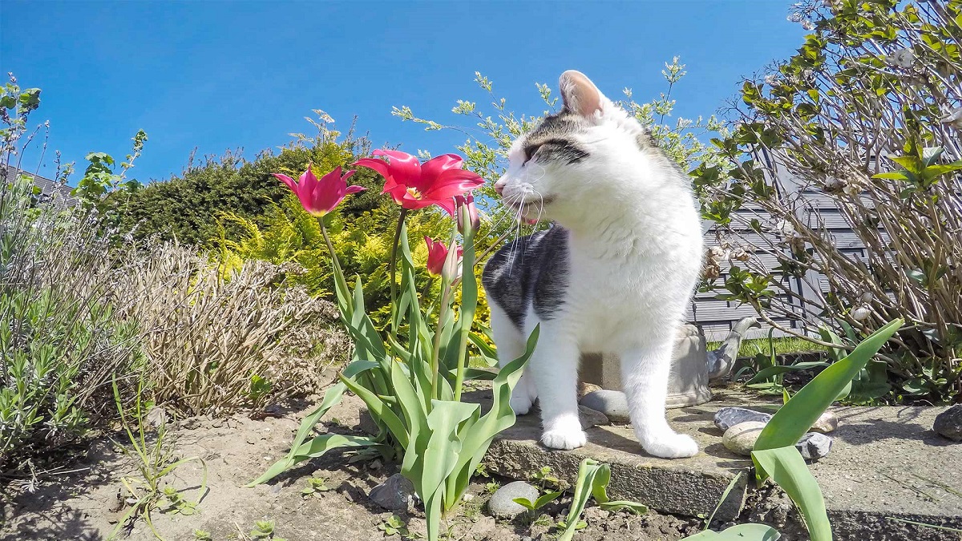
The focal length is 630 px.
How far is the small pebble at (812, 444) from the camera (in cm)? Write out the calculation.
Opposite edges: (795, 444), (832, 444)
Physical span ≈ 3.2 cm
Span in pixels = 832 − 795 = 37 px
Distance = focal length × physical span / span in pixels = 630 × 3.2 / 37 = 54.5 cm
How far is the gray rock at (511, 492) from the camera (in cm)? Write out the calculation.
Opposite edges: (489, 512), (536, 488)
Physical span ≈ 4.7 cm
Span in pixels = √((536 − 489)² + (512 − 488)²) = 53 px
Distance = focal length × physical span / span in pixels = 630 × 4.7 / 53 = 55.9 cm
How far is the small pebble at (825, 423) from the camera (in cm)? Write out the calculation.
Opposite edges: (810, 427), (837, 427)
Physical span ≈ 2.7 cm
Span in pixels = 837 − 810 = 27 px
Distance = focal length × physical span / span in pixels = 630 × 2.7 / 27 = 63.0 cm
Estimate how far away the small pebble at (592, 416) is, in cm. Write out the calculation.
Opposite edges: (580, 421), (610, 421)
Physical span ≈ 3.4 cm
Span in pixels = 610 − 580 = 30 px
Distance = focal length × physical span / span in pixels = 630 × 3.4 / 30 = 71.4 cm
